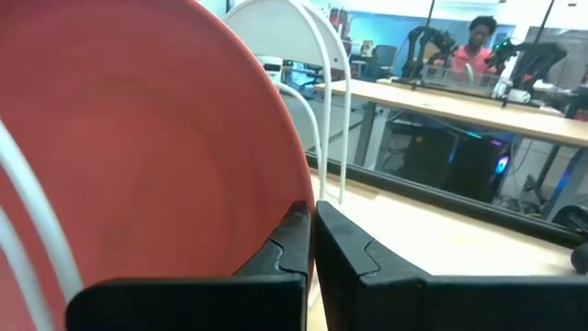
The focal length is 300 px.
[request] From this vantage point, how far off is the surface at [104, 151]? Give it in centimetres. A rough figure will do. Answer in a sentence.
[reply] The surface at [104, 151] sits 14 centimetres from the camera.
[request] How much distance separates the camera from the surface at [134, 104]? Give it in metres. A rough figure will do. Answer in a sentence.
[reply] In this image, the depth of the surface at [134, 104] is roughly 0.13 metres.
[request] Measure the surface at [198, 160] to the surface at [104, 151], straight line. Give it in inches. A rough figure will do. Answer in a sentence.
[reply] In the real scene, the surface at [198, 160] and the surface at [104, 151] are separated by 2 inches, point to point.
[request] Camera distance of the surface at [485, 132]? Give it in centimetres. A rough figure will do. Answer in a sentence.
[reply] Along the camera's viewing axis, the surface at [485, 132] is 210 centimetres out.
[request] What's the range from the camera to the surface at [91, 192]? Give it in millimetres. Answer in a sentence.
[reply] In camera coordinates, the surface at [91, 192] has a depth of 137 millimetres.
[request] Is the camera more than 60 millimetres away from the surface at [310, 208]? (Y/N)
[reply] Y.
